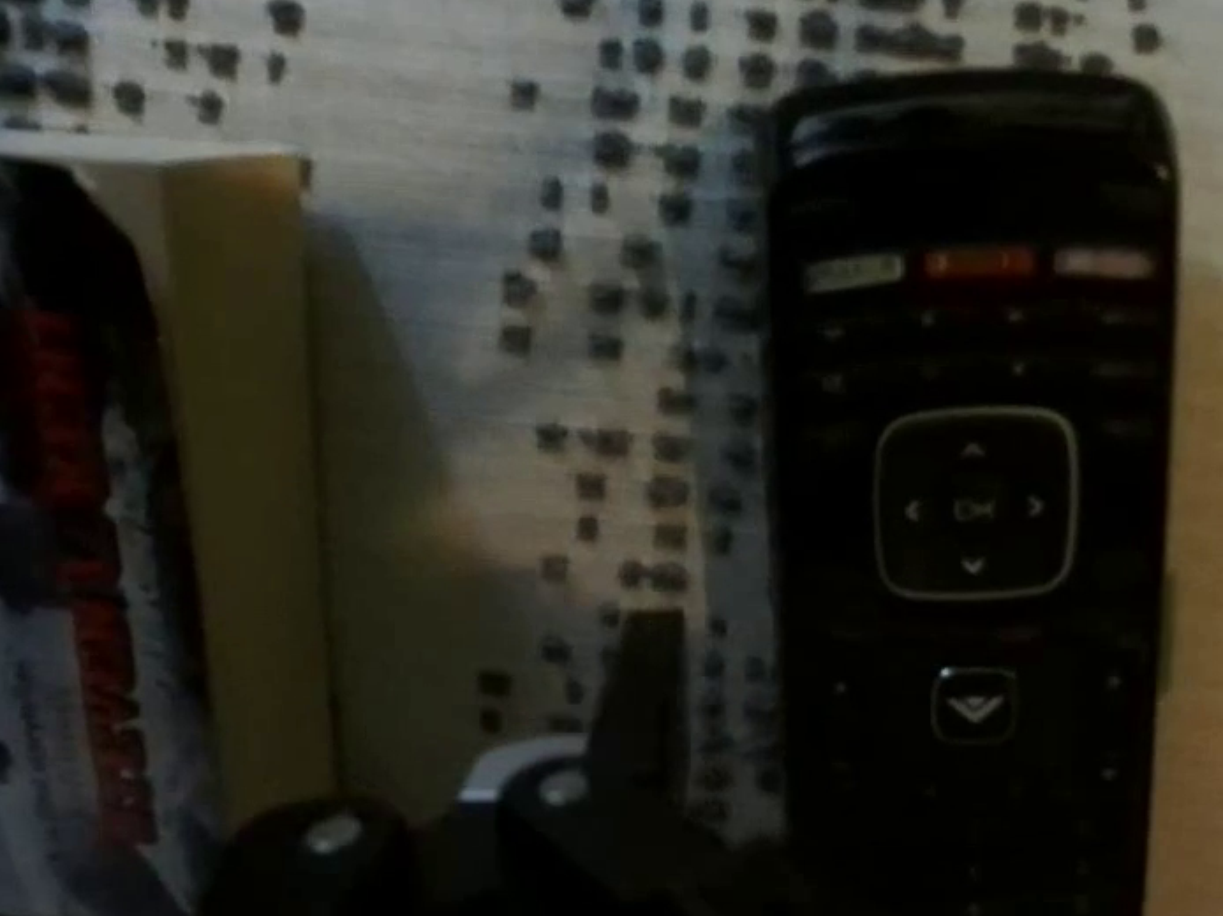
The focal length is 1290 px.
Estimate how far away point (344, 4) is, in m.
0.177
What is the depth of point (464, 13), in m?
0.178
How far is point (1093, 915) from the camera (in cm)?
18.9
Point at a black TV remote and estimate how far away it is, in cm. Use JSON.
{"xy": [973, 199], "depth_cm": 15.7}
